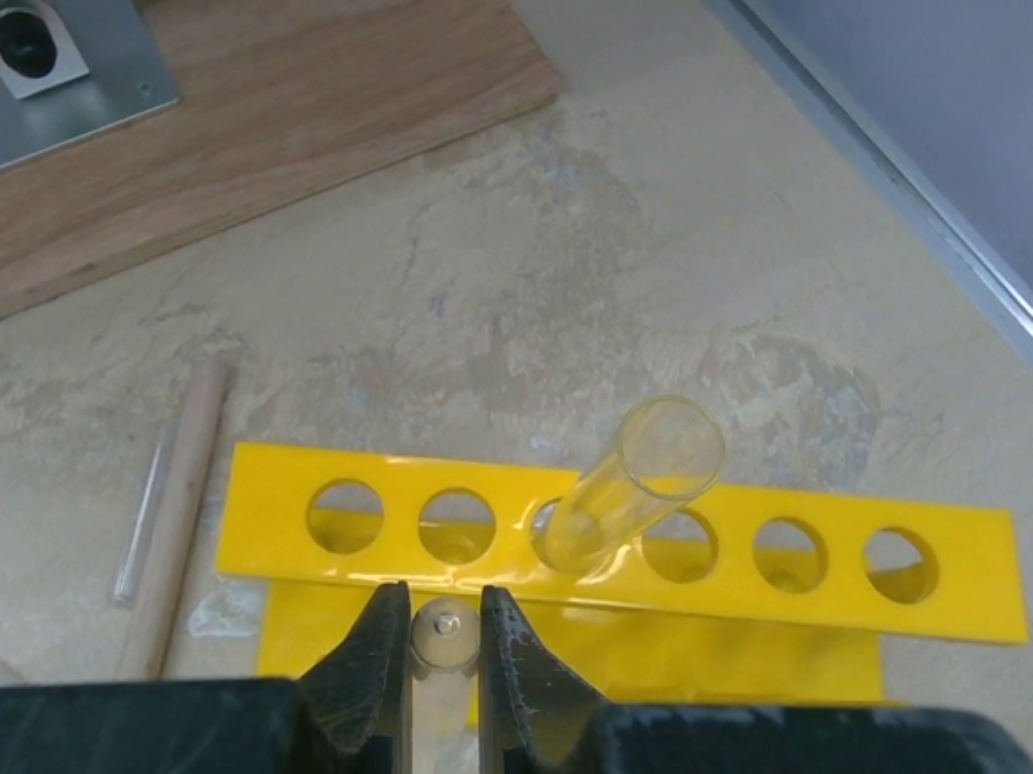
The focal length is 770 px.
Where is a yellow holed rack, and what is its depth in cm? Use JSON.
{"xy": [685, 650], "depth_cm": 28.4}
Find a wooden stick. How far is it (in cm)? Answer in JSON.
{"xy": [141, 659], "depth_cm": 28.6}
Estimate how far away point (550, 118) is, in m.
0.381
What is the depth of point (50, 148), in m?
0.347
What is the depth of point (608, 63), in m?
0.394
